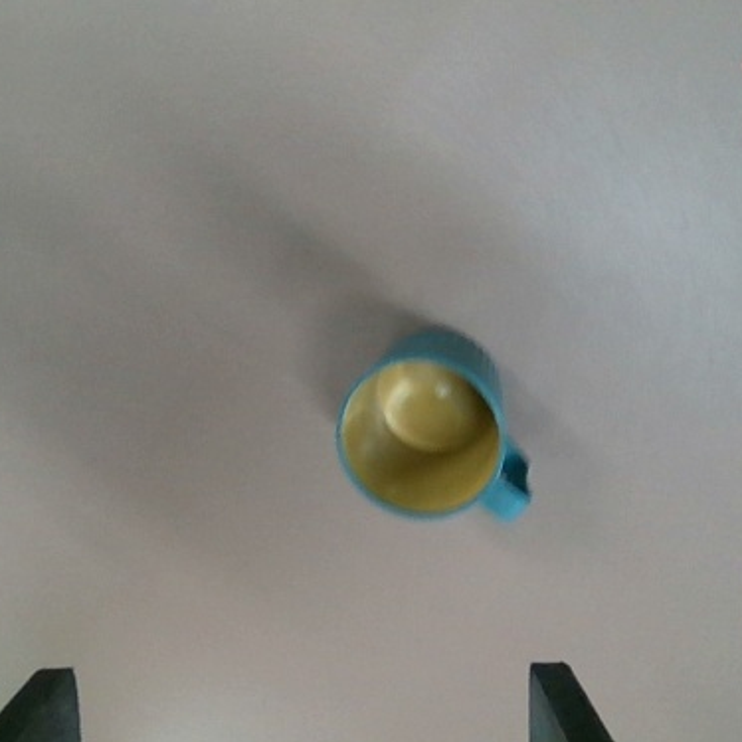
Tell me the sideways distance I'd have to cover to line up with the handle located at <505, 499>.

Right 9.0 cm

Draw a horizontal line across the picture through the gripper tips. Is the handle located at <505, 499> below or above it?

Above

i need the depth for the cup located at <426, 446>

45.5 cm

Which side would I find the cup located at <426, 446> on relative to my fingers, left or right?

Right

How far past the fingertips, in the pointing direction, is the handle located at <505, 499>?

22.9 cm

